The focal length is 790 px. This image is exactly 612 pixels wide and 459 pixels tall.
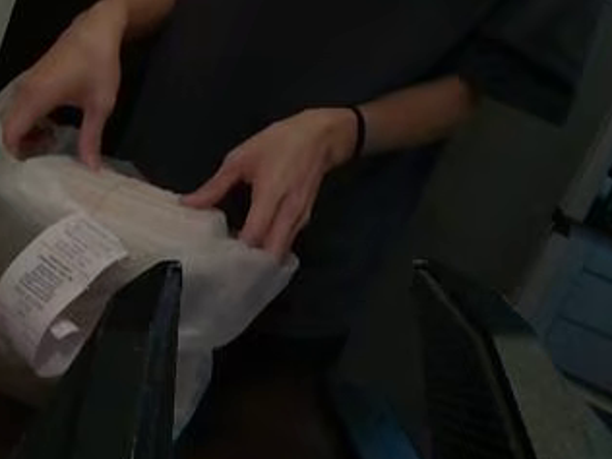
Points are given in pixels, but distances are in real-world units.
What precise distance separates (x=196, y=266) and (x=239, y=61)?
28.1 centimetres

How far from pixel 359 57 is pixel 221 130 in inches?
5.77

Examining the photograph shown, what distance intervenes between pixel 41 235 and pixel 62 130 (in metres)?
0.15

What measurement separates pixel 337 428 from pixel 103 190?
308 millimetres

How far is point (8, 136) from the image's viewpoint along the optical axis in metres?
0.56

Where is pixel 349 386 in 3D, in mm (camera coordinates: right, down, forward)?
(42, 153, 793)

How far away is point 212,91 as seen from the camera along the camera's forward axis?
29.23 inches

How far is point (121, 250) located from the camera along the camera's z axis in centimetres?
50.4

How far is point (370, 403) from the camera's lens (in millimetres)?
773

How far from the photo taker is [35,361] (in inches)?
18.81

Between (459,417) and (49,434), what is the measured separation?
46 millimetres

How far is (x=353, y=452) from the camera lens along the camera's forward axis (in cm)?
66.9

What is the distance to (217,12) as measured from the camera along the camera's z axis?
724 millimetres

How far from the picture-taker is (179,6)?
0.74m

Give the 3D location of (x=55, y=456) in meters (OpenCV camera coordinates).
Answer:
(-0.023, 0.021, 0.072)

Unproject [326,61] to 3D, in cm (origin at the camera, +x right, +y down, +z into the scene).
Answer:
(1.9, -15.5, 72.8)

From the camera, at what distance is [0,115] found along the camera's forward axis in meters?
0.57
